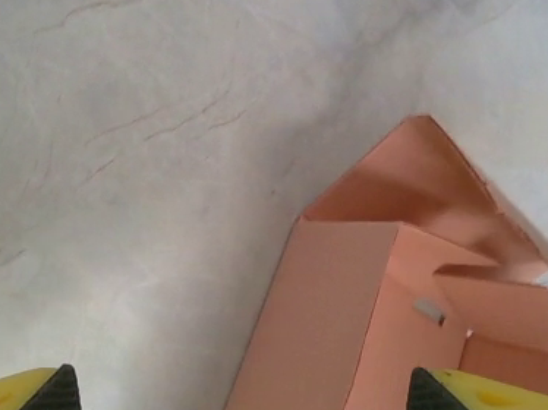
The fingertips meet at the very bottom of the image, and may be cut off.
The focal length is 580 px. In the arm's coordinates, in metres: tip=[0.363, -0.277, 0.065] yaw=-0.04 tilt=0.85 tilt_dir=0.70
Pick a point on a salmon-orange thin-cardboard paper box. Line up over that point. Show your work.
Salmon-orange thin-cardboard paper box: at (327, 366)
Where the gripper would land: (109, 352)
Offset right in the image ~ 0.040 m
Offset up in the image ~ -0.004 m
Image right, in the arm's axes = (cos(yaw), sin(yaw)) = (cos(-0.04), sin(-0.04)) = (0.999, -0.040)
Image up, in the arm's axes = (-sin(yaw), cos(yaw)) = (0.040, 0.999)
Move = offset right * image right + offset up * image up = 0.040 * (0.999, -0.040) + (-0.004) * (0.040, 0.999) = (0.040, -0.006) m
Target = tip + move = (0.363, -0.277) + (0.040, -0.006) = (0.403, -0.283) m
Length of the move = sqrt(0.040**2 + (-0.006)**2) = 0.040 m
Lined up before moving (within 0.02 m)? 0.040 >= 0.02, so no
